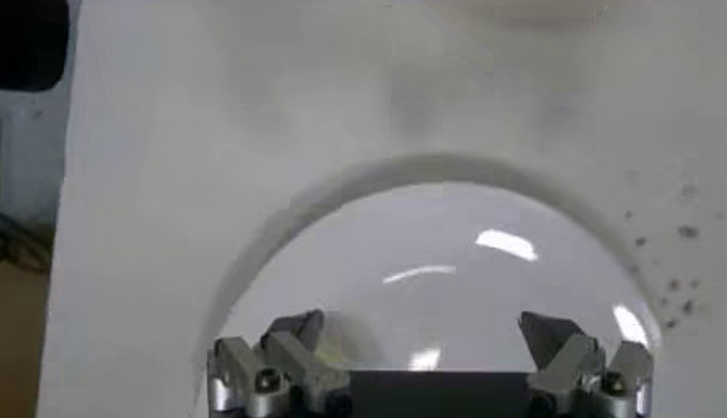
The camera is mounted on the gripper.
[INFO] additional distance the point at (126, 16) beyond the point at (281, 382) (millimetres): 211
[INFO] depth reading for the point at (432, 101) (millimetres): 370
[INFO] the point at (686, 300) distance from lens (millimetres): 370
